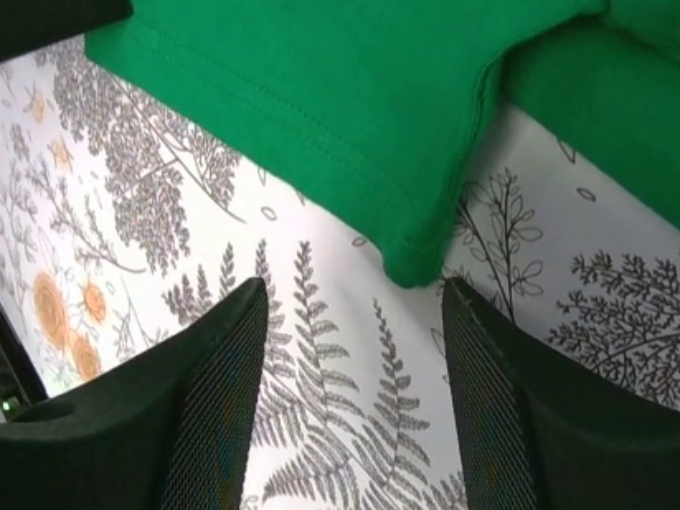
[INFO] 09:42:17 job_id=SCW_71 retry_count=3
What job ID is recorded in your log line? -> The job ID in the log line is SCW_71.
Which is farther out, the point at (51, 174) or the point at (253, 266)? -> the point at (51, 174)
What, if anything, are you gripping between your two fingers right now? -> Nothing
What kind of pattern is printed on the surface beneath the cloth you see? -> Leaves, ferns and other plants
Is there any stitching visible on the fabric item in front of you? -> Yes, near its edge
